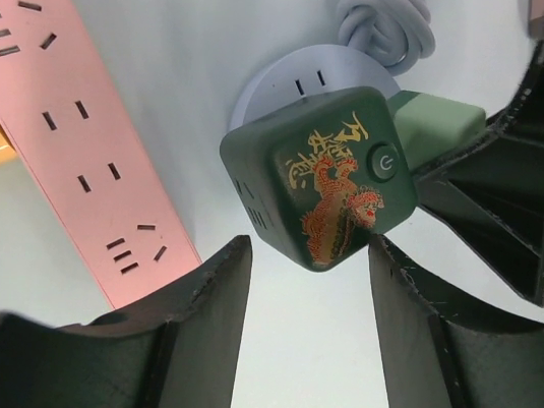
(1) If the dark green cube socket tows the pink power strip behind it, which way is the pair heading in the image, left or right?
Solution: right
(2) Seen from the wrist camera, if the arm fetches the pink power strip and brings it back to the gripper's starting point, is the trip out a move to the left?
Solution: yes
